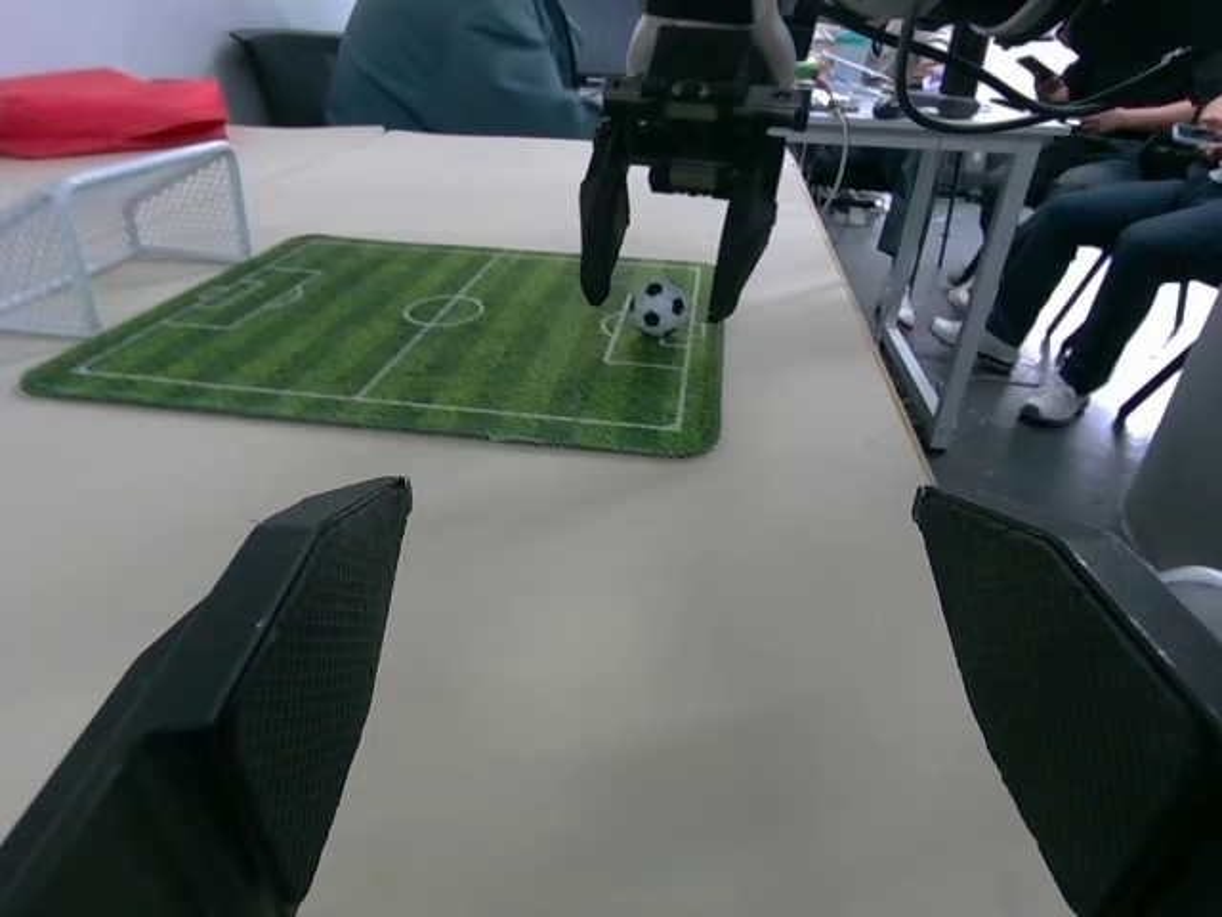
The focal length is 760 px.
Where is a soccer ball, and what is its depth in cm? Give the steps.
Position in the image: (659, 306)
Opposite edges: (639, 328), (679, 287)
Apparent size = √((679 − 639)² + (328 − 287)²) = 57 px
Physical size ≈ 2.2 cm
Depth = focal length × physical size ÷ apparent size = 760 × 2.2 ÷ 57 = 29.3 cm
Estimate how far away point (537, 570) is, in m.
0.18
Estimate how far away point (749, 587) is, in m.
0.18
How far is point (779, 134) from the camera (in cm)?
27.2
